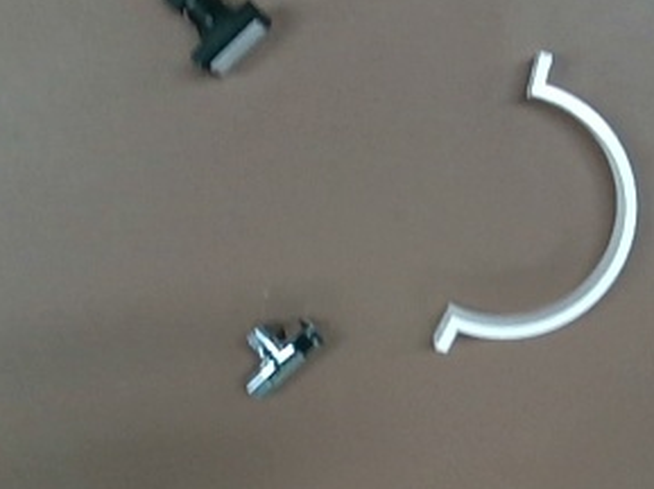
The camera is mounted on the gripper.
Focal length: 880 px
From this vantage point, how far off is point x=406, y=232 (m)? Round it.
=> Around 0.56 metres.
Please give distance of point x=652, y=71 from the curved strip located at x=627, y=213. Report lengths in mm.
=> Around 90 millimetres.
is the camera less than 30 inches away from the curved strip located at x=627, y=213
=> Yes.
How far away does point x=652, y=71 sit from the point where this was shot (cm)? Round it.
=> Around 53 centimetres.
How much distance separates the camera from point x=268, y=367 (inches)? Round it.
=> Around 22 inches.
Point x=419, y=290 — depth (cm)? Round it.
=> Around 57 centimetres.
